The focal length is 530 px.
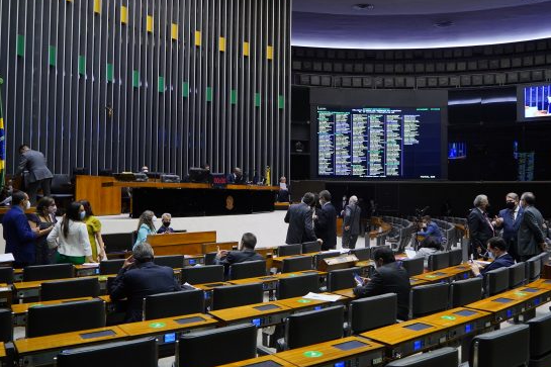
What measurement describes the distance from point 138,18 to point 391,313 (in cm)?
1017

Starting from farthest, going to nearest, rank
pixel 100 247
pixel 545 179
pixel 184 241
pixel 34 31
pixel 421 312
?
1. pixel 545 179
2. pixel 34 31
3. pixel 184 241
4. pixel 100 247
5. pixel 421 312

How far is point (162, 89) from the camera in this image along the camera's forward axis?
12195mm

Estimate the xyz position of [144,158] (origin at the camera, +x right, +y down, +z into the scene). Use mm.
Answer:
(-2895, -562, 11941)

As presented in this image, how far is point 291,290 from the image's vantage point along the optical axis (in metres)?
4.48

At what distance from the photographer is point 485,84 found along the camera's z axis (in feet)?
53.1

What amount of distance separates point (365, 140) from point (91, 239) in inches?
437

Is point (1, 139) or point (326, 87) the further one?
point (326, 87)

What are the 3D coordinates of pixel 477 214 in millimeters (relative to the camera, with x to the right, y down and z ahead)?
(2839, 441, 7175)

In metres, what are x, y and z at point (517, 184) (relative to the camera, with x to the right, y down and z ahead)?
(7.34, 0.03, 15.42)

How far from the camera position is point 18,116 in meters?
10.1

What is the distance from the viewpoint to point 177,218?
8.68 m

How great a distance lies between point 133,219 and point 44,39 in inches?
181

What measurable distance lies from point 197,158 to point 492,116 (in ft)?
30.8

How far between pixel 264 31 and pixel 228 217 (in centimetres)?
652

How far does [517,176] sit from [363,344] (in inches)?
570

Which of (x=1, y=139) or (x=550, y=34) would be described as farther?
(x=550, y=34)

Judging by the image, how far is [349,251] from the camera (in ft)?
21.8

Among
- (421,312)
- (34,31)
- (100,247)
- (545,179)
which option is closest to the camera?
(421,312)

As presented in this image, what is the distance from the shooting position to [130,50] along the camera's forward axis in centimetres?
1181

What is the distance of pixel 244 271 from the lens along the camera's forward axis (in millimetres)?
5168

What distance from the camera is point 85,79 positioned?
437 inches

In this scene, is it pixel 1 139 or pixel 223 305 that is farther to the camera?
pixel 1 139
